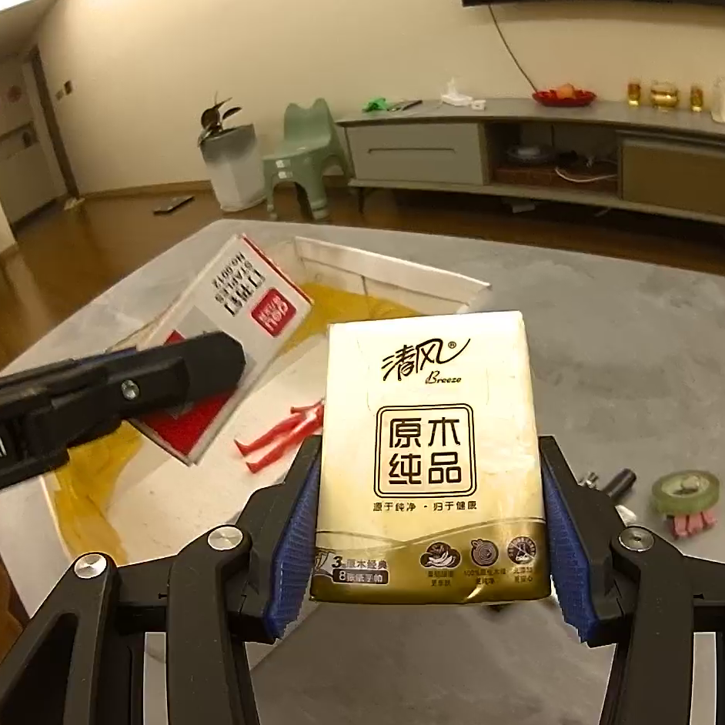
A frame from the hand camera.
Q: Estimate the gold packet near (429, 447)'s real width, not how big it looks in the image. Use mm.
A: 50
Q: Depth reading at the gold packet near (429, 447) (mm)?
A: 104
